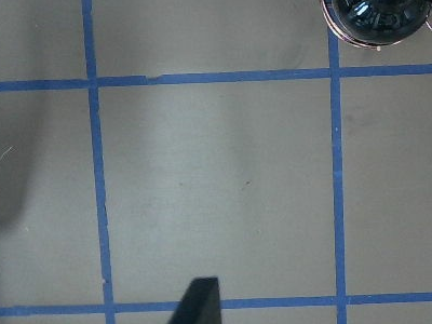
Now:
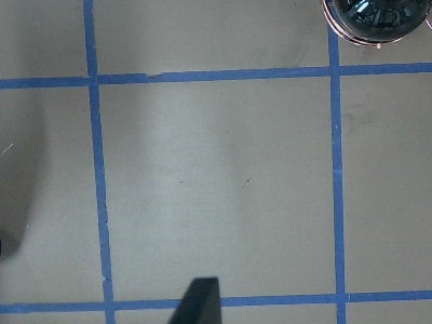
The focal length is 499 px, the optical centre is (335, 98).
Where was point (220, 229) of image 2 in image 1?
[220, 231]
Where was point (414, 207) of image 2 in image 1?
[414, 209]
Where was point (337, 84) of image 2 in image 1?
[337, 86]
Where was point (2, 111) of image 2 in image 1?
[1, 114]
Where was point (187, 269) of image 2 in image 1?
[187, 271]
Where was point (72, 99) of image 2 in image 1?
[71, 102]
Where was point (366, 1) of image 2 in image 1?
[366, 4]
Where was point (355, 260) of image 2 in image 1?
[356, 262]
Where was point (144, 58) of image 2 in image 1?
[143, 60]
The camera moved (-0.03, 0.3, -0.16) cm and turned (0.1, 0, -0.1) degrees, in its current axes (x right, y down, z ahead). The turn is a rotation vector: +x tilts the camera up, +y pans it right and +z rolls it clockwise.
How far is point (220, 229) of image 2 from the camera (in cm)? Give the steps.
Match in image 1: (220, 231)
Lens distortion: small
With the camera's turn undone = (220, 231) rotated by (-0.1, 0, 0.1) degrees = (220, 232)
Parallax in y = 232 - 229 = 3 px, too small to triangulate
Depth ~ 51.8 cm
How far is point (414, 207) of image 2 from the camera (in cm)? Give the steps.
Match in image 1: (414, 209)
Lens distortion: small
With the camera's turn undone = (414, 209) rotated by (-0.1, 0, 0.1) degrees = (414, 210)
Parallax in y = 210 - 207 = 3 px, too small to triangulate
Depth ~ 51.7 cm
